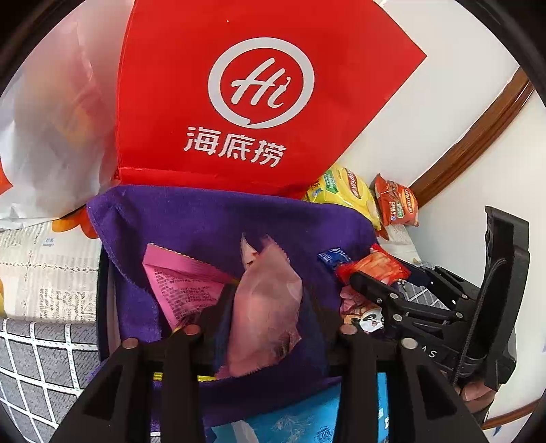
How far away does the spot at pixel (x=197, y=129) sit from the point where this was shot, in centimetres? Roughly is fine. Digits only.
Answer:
15
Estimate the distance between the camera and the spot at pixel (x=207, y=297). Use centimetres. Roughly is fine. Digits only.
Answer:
13
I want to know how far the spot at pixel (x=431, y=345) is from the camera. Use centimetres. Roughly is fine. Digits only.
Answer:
9
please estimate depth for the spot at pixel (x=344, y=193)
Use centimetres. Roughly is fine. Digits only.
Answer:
32
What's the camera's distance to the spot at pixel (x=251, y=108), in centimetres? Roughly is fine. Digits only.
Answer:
15
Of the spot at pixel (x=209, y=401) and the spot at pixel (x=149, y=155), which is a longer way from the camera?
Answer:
spot at pixel (x=149, y=155)
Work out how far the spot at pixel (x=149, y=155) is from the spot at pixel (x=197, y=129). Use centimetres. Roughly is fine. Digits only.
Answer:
5
